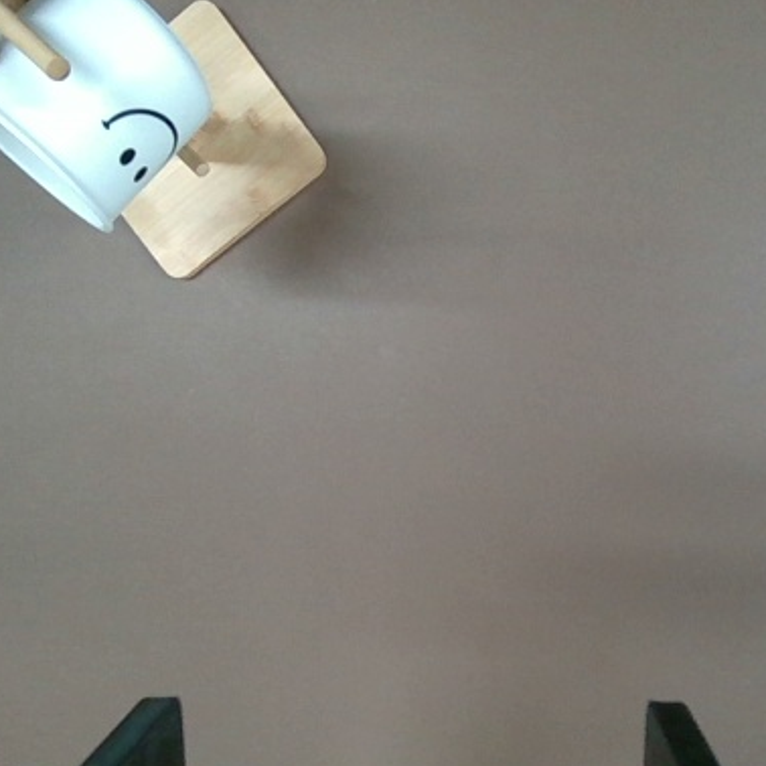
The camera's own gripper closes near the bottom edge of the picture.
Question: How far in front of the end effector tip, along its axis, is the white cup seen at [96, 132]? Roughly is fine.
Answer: About 21 centimetres

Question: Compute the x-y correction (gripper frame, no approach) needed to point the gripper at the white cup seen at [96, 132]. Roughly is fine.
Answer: 16 centimetres left, then 19 centimetres up

